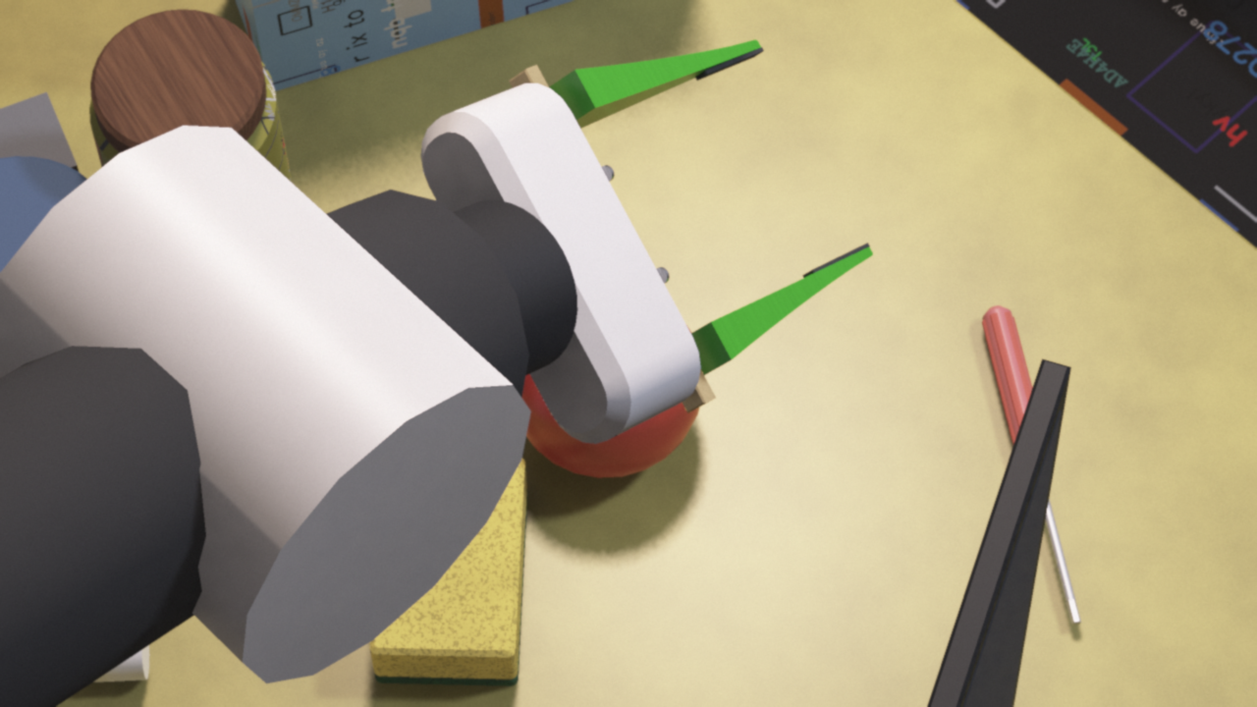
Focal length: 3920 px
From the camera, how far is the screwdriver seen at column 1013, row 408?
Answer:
Roughly 158 cm from the viewpoint.
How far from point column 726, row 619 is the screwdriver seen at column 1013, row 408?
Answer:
Roughly 15 cm in a straight line.
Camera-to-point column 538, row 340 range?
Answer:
Somewhere near 110 cm.
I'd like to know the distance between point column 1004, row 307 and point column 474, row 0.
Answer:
My estimate is 26 cm.
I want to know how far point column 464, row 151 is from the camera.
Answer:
It's roughly 112 cm from the lens.
